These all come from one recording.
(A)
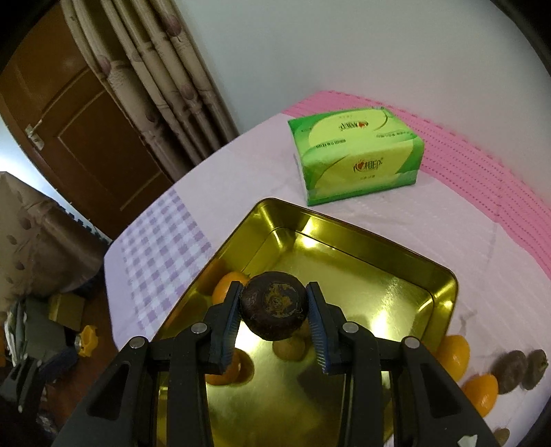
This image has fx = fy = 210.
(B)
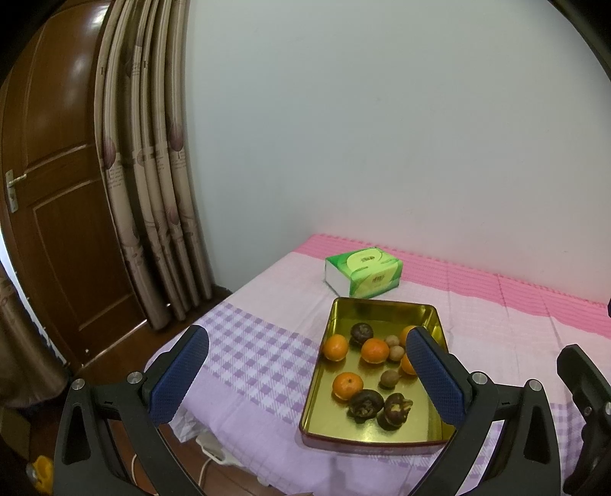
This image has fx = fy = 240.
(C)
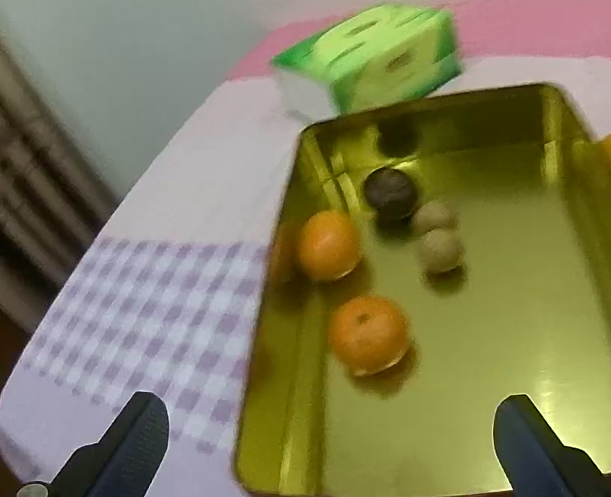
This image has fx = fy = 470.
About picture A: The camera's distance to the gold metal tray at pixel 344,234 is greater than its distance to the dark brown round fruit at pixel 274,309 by 0.062 m.
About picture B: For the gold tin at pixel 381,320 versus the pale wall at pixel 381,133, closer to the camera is the gold tin.
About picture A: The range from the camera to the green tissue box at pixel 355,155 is 0.175 m.
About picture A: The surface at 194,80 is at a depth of 0.746 m.
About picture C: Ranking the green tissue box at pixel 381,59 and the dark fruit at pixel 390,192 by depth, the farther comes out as the green tissue box.
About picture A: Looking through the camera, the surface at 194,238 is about 0.252 m away.
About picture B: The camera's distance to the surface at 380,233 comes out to 0.646 m.
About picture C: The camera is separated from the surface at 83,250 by 1.119 m.
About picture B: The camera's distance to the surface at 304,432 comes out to 0.190 m.
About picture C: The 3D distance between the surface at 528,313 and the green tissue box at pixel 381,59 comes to 0.220 m.
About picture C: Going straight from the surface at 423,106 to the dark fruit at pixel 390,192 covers 0.065 m.
